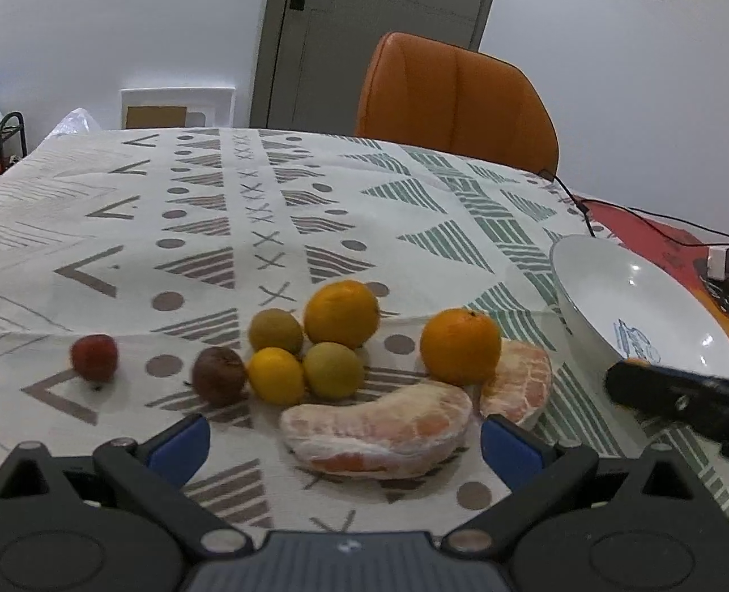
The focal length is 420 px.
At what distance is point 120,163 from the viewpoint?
344 mm

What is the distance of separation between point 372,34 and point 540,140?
1002mm

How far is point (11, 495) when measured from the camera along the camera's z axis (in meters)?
0.057

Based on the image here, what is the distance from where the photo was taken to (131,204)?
286 millimetres

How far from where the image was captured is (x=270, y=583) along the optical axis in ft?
0.154

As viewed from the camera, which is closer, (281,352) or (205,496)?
(205,496)

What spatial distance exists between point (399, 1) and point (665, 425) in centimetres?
169.8

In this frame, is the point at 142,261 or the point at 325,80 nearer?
the point at 142,261

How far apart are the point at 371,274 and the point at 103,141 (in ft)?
1.164

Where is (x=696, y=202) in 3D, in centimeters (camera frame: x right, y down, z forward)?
(77.3, -22.8, 73.7)

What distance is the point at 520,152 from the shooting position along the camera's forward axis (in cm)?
83.0

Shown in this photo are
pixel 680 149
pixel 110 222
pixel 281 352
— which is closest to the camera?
pixel 281 352

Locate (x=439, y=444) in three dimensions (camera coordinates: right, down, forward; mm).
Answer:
(31, 60, 163)

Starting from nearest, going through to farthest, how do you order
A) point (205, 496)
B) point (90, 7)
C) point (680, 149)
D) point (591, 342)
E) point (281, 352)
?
point (205, 496) < point (281, 352) < point (591, 342) < point (680, 149) < point (90, 7)

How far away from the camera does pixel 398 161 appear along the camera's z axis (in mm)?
463

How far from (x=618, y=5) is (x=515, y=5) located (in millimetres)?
547

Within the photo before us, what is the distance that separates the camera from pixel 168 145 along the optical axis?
0.397 meters

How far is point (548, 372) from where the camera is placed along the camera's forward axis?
0.683 feet

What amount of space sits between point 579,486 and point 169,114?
1.702m

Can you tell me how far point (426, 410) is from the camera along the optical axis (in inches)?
6.98

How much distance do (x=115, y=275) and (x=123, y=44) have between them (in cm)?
156.1

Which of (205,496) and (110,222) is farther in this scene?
(110,222)

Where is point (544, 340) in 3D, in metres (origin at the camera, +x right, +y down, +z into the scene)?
(0.121, 0.029, 0.265)
